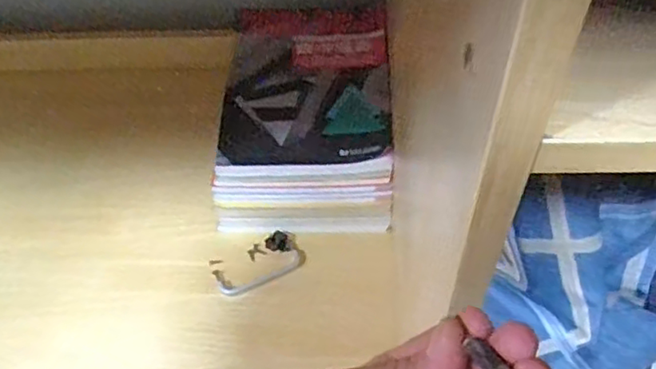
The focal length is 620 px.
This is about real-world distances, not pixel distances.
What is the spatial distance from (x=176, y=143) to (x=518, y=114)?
2.551 feet

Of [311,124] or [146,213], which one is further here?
[146,213]

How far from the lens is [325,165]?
0.726 meters

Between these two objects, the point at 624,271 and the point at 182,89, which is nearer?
the point at 624,271

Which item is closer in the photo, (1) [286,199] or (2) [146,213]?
(1) [286,199]

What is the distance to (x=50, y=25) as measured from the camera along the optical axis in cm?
98.3

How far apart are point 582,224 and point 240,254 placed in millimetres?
425

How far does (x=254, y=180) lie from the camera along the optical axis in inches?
28.71

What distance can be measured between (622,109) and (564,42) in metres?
0.052

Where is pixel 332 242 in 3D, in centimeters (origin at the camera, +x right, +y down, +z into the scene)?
(0.6, 7.0, 75.2)

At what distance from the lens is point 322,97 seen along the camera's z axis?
773mm

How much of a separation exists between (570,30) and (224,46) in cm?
82.3

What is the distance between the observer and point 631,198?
76.9cm

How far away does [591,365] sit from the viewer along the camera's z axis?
891mm

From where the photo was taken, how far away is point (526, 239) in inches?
30.97

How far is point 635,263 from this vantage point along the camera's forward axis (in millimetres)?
792

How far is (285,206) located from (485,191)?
54.1cm

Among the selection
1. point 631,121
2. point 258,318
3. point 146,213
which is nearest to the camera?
point 631,121

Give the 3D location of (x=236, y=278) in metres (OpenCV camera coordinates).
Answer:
(-0.113, 0.115, 0.759)

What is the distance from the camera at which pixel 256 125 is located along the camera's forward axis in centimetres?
74.4

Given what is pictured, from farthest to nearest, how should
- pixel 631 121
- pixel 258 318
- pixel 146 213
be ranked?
pixel 146 213 → pixel 258 318 → pixel 631 121

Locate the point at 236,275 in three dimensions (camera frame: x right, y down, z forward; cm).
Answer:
(-11.3, 11.1, 76.0)
